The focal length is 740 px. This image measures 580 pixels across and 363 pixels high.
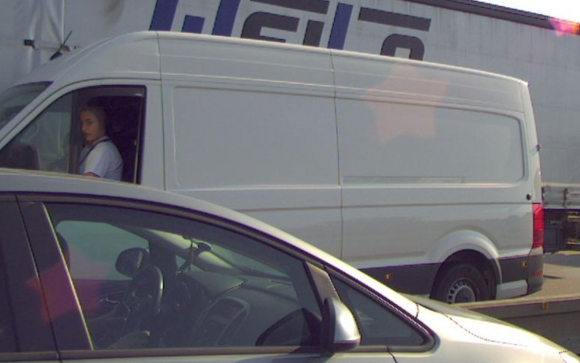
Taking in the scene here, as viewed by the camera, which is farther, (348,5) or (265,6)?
(348,5)

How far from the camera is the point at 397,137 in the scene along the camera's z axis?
6599mm

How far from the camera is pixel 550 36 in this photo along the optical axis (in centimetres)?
1169

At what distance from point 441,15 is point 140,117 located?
5992mm

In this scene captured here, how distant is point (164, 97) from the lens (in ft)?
19.2

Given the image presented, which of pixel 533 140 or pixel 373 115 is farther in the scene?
pixel 533 140

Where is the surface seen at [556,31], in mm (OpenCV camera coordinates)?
(4193, -2277, 11732)

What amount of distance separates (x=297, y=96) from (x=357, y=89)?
0.63 meters

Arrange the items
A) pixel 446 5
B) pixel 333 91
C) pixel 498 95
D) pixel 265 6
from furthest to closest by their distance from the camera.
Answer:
pixel 446 5, pixel 265 6, pixel 498 95, pixel 333 91

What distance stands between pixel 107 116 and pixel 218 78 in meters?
0.91

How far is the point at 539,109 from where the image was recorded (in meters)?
7.77

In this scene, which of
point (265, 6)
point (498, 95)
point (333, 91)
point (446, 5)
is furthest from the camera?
point (446, 5)

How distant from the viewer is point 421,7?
1014 cm

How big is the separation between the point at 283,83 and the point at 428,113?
1.58 m

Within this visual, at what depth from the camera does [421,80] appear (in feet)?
22.4

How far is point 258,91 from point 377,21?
434 cm

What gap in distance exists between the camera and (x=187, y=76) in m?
5.54

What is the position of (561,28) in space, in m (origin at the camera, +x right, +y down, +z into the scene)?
(4.32, -2.34, 11.87)

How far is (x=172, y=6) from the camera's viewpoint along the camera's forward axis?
815 cm

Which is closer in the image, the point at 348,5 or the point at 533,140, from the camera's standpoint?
the point at 533,140

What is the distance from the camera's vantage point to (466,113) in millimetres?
7119

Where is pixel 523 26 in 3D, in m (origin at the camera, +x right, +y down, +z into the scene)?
(3.54, -2.27, 11.29)

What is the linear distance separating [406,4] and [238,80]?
5.00 meters
